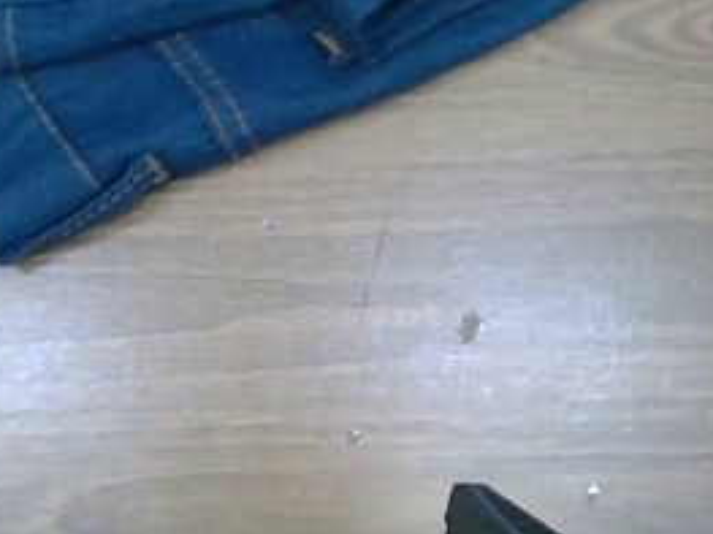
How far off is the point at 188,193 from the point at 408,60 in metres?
0.08

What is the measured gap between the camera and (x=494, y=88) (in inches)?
13.07

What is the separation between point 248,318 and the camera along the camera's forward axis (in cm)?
32.0

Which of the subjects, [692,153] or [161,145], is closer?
[161,145]

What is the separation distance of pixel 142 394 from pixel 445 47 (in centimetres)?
13.6

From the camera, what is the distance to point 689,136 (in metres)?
0.33

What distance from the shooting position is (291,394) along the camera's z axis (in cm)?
31.7

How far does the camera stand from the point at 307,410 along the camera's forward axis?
1.037 feet

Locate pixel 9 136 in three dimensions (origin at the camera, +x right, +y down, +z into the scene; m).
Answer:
(-0.105, -0.039, 0.316)

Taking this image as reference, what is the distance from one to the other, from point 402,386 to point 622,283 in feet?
0.23

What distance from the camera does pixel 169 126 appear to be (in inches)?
12.26

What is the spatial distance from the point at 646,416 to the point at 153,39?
0.18 m

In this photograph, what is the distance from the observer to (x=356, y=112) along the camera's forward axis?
33.0cm

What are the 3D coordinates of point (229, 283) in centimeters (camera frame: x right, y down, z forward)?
(-3.9, 0.5, 32.1)

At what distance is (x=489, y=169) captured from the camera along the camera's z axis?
1.077 ft

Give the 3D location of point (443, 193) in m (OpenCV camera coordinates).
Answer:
(0.025, -0.021, 0.327)

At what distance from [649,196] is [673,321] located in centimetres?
3.7

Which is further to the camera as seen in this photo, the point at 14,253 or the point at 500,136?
the point at 500,136

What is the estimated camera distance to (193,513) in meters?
0.31

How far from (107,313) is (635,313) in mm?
157
